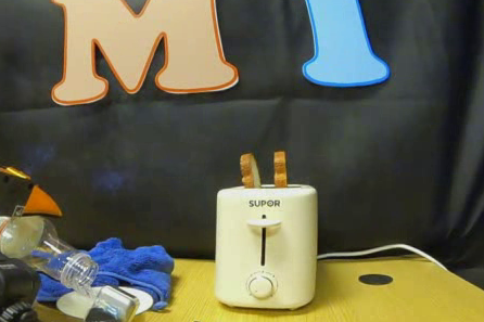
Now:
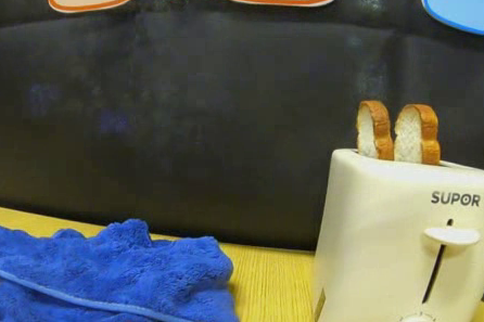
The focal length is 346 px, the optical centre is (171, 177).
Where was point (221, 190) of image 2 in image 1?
[174, 219]
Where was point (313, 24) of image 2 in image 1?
[223, 101]
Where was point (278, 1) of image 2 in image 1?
[198, 89]
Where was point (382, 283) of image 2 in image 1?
[238, 255]
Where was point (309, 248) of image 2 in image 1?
hidden
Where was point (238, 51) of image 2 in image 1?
[175, 127]
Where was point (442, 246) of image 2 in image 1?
[262, 229]
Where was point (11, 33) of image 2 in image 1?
[25, 116]
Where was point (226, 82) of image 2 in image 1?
[169, 148]
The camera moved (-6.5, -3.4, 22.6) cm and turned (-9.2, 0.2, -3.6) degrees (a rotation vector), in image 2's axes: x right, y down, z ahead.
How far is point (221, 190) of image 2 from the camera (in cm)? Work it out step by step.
Same point in image 1: (174, 219)
Lens distortion: too large to triangulate
Depth ≈ 45.2 cm
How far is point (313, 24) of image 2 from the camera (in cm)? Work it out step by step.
Same point in image 1: (223, 101)
Lens distortion: too large to triangulate
Depth ≈ 35.0 cm
